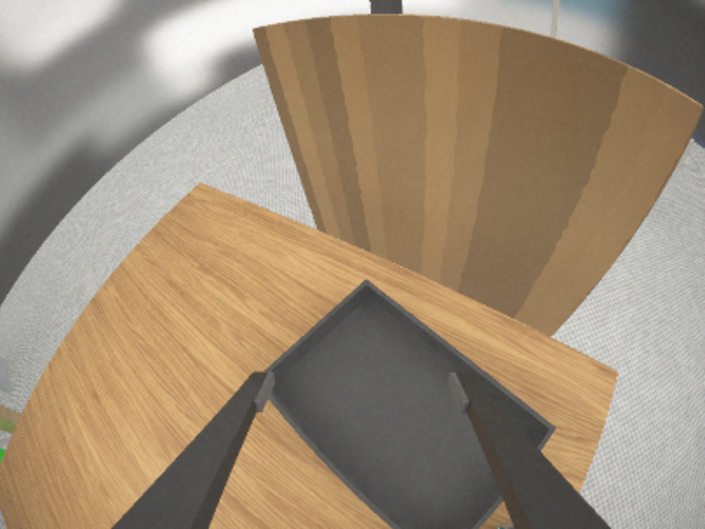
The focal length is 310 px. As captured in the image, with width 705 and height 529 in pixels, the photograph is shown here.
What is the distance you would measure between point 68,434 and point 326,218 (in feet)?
3.41

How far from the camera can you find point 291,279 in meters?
0.48

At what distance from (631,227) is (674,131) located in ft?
0.74

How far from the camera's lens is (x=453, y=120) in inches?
22.01

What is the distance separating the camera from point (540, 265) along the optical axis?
68.1cm

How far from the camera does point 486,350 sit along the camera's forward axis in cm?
36.7

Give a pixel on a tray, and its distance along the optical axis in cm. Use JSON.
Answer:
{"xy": [396, 420], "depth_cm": 33.2}

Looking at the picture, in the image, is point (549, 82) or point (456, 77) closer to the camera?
point (549, 82)

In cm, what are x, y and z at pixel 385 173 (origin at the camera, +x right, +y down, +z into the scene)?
(8.6, -24.1, 79.4)

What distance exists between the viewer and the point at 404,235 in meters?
0.95

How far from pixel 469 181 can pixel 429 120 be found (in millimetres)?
164

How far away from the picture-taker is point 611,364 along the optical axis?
101.0 cm

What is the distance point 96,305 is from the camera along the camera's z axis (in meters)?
0.54

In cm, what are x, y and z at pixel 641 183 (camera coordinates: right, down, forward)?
(50.9, -15.8, 37.1)

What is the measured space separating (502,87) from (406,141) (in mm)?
270

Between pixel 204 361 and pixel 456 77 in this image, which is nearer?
pixel 204 361

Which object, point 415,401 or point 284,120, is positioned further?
point 284,120

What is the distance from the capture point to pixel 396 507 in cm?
26.9
